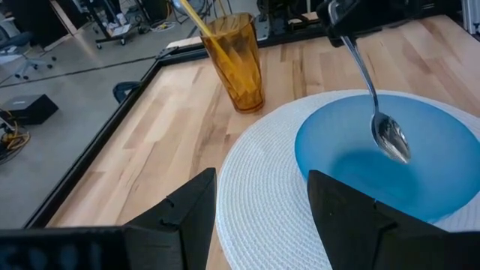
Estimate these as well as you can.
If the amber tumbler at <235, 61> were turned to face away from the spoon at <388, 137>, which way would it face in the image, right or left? Left
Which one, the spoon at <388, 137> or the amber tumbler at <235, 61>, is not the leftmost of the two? The spoon
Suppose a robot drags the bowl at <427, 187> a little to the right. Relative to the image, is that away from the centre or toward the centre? Away from the centre
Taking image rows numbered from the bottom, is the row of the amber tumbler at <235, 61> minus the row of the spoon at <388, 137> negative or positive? Positive
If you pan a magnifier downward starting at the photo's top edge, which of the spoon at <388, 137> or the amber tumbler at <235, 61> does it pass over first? The amber tumbler
